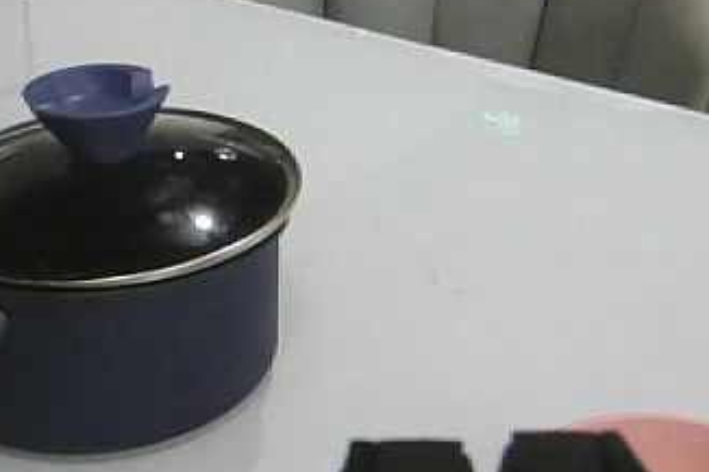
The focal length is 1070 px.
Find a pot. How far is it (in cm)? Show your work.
Location: (159, 283)
Edge pixels: (3, 445), (75, 69)
Size in the image = sqrt((75 - 3)**2 + (445 - 69)**2) = 383 px
Real size ~ 16.5 cm
Distance from the camera = focal length * real size / size in the image = 1070 * 16.5 / 383 = 46.1 cm
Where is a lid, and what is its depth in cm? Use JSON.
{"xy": [16, 212], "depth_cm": 47.2}
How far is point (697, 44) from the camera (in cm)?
109.6
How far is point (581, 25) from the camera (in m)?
1.239
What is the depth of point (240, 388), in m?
0.493
